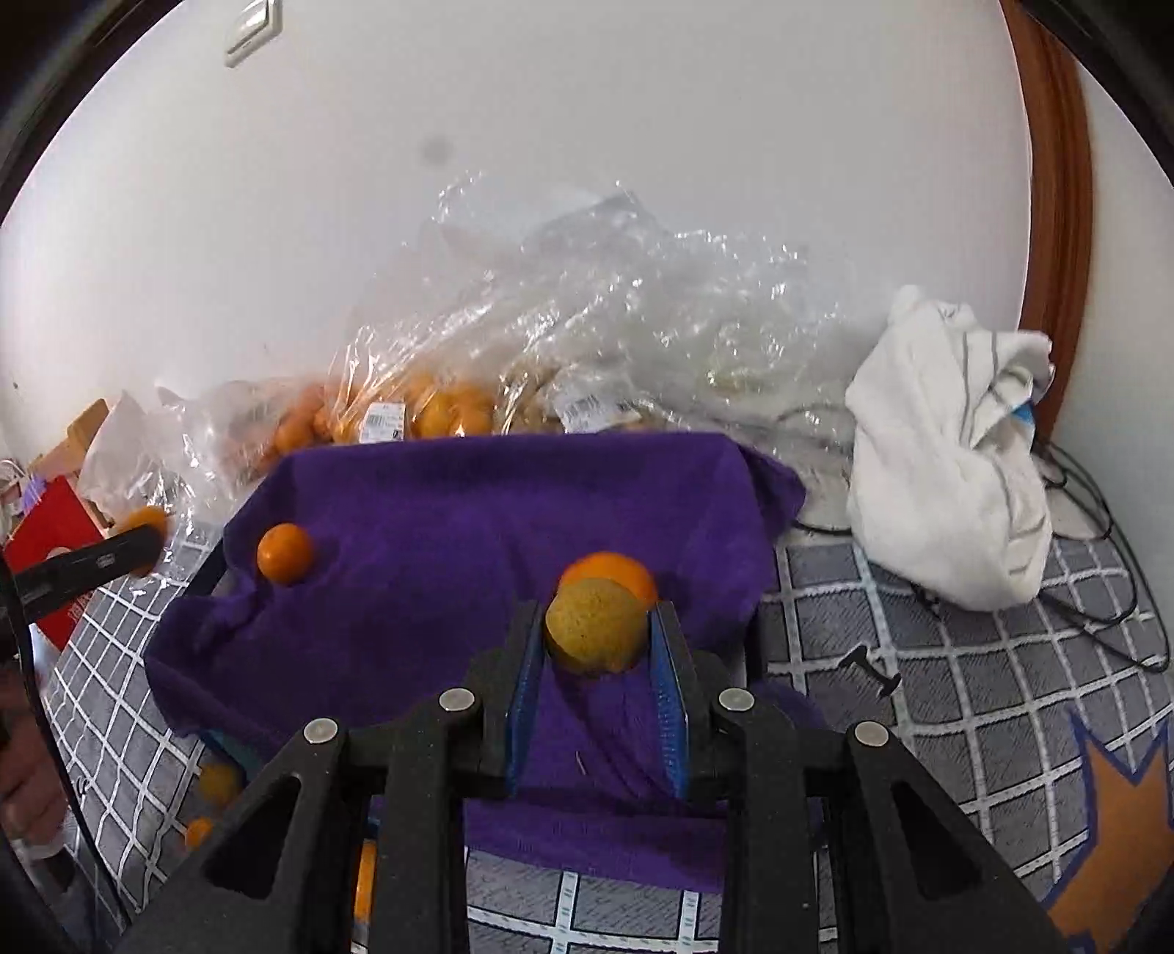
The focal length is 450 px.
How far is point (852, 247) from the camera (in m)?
0.303
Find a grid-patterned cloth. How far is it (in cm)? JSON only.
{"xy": [837, 601], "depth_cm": 18.9}
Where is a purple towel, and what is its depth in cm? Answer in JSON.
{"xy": [430, 534], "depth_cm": 26.1}
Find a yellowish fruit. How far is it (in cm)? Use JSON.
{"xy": [596, 627], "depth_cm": 10.4}
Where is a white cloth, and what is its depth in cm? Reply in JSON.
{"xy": [947, 505], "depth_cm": 15.6}
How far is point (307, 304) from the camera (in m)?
0.381
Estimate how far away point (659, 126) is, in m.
0.266
